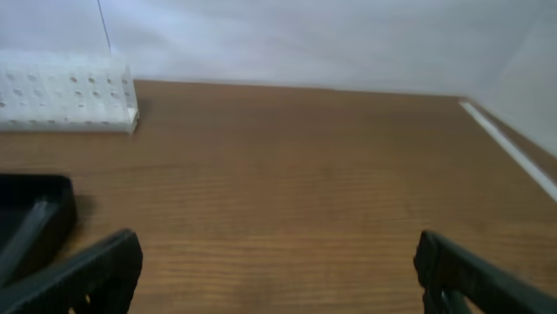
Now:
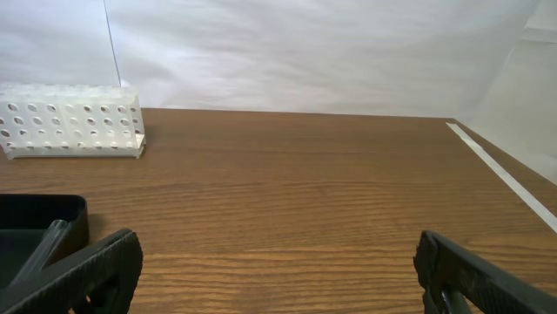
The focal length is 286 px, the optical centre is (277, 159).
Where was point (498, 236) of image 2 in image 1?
[515, 225]
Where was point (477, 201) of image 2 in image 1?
[492, 187]
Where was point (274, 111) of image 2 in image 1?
[277, 85]
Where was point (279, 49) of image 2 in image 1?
[284, 16]
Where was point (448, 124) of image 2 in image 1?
[461, 103]
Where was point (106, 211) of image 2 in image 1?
[96, 192]
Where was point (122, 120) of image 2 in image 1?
[112, 93]
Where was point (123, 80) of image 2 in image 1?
[113, 47]
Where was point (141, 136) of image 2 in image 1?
[134, 110]
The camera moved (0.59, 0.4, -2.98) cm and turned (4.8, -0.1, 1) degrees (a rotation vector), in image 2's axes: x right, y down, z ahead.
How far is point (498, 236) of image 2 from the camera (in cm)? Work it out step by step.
Match in image 1: (515, 225)
Lens distortion: small
With the camera's turn undone = (515, 225) rotated by (-4.8, 0.1, -1) degrees = (523, 247)
Shift in x = 523 − 498 = 25 px
Pixels from centre = 523 − 277 = 246 px
Depth = (focal length × move right − pixels from centre × move ahead) ÷ shift = (286 × 0.59 − 246 × (-2.98)) ÷ 25 = (168.74 − (-733.08)) ÷ 25 = 901.82 ÷ 25 = 36.1 cm
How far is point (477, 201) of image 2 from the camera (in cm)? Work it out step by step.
Match in image 1: (492, 187)
Lens distortion: small
With the camera's turn undone = (492, 187) rotated by (-4.8, 0.1, -1) degrees = (496, 208)
Shift in x = 496 − 477 = 19 px
Pixels from centre = 496 − 277 = 219 px
Depth = (focal length × move right − pixels from centre × move ahead) ÷ shift = (286 × 0.59 − 219 × (-2.98)) ÷ 19 = (168.74 − (-652.62)) ÷ 19 = 821.36 ÷ 19 = 43.2 cm
